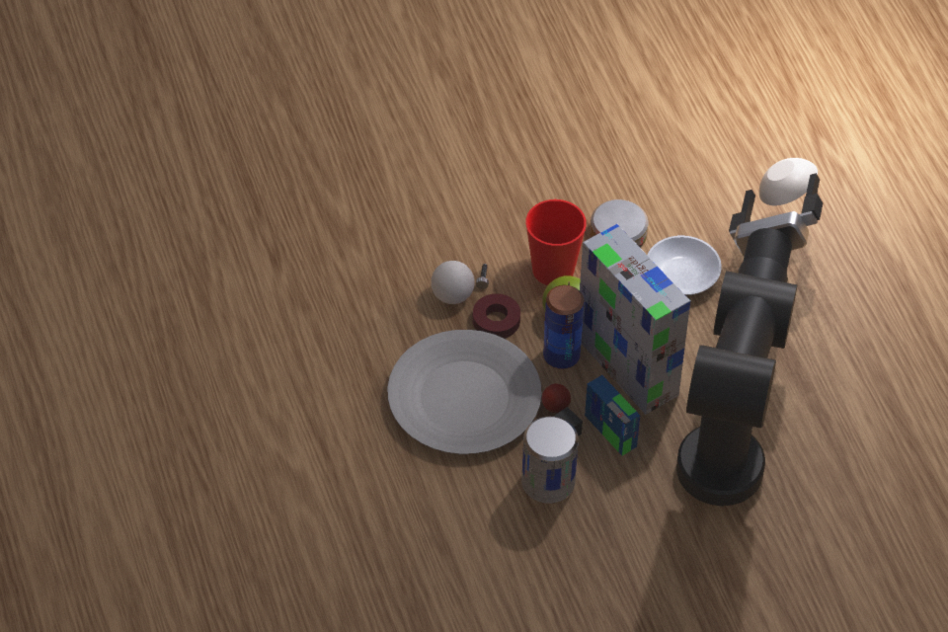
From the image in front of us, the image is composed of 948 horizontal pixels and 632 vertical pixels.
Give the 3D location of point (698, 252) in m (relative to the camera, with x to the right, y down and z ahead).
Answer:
(0.331, -0.094, 3.888)

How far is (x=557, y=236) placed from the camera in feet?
12.687

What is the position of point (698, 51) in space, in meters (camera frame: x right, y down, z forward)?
(0.354, -0.416, 4.154)

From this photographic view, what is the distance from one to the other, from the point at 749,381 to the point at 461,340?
0.531 meters

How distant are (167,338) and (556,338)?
56.4 centimetres

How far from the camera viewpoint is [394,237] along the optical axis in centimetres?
391.4

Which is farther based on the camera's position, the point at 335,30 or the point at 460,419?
the point at 335,30

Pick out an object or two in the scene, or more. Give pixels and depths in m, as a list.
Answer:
- bowl [786, 181]: 3.818 m

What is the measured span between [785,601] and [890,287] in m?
0.573

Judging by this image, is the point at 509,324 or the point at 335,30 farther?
the point at 335,30

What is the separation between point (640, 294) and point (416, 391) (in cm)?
37.1

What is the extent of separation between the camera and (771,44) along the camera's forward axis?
4165mm

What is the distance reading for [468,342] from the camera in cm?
377.8

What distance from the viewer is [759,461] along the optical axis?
11.909 ft

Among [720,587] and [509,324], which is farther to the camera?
[509,324]

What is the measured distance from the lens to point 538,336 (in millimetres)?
3803

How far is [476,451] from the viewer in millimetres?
3655

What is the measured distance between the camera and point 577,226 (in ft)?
12.558
